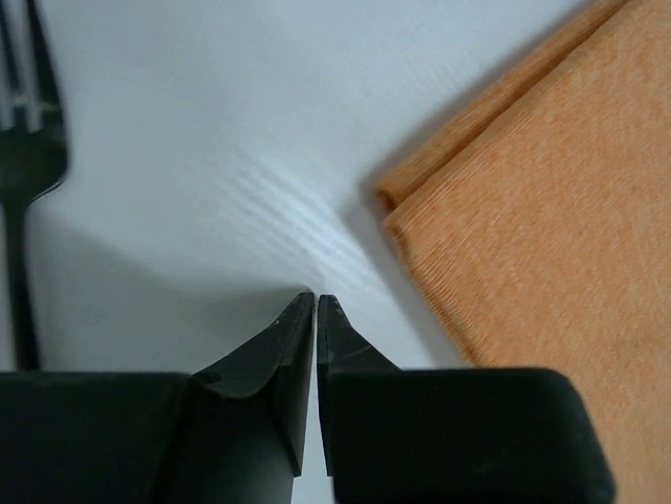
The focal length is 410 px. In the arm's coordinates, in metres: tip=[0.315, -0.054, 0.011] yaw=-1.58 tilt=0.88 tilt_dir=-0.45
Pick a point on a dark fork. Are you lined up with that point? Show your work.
Dark fork: pixel (31, 162)
Where the gripper would land, going straight down: (318, 300)
Gap right in the image ≈ -0.082 m
Gap up in the image ≈ 0.047 m
Image right, in the arm's axes = (cos(yaw), sin(yaw)) = (cos(-1.58), sin(-1.58)) = (-0.009, -1.000)
Image up, in the arm's axes = (-sin(yaw), cos(yaw)) = (1.000, -0.009)
Move = gap right × image right + gap up × image up = -0.082 × (-0.009, -1.000) + 0.047 × (1.000, -0.009) = (0.048, 0.082) m
Goal = tip + move = (0.315, -0.054) + (0.048, 0.082) = (0.363, 0.028) m
Distance to move = √(0.048² + 0.082²) = 0.095 m
Lined up (within 0.02 m)? 0.095 ≥ 0.02, so no
